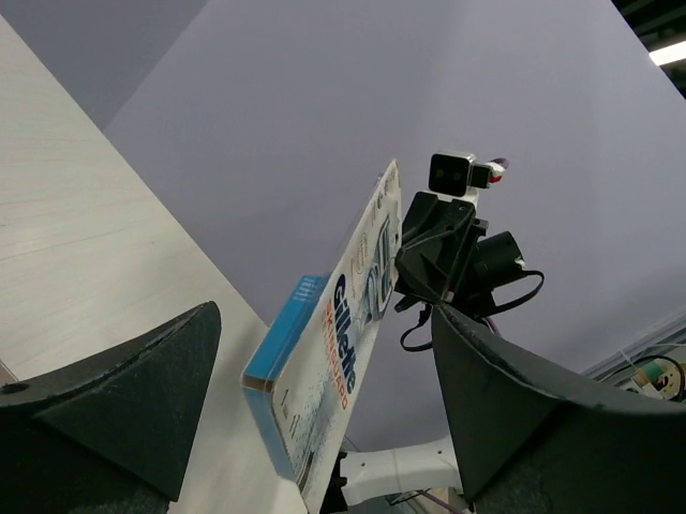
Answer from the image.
Seen from the wrist camera, the white Gillette Skinguard pack at [303, 375] is offset from the fingertips by 0.009 m left.
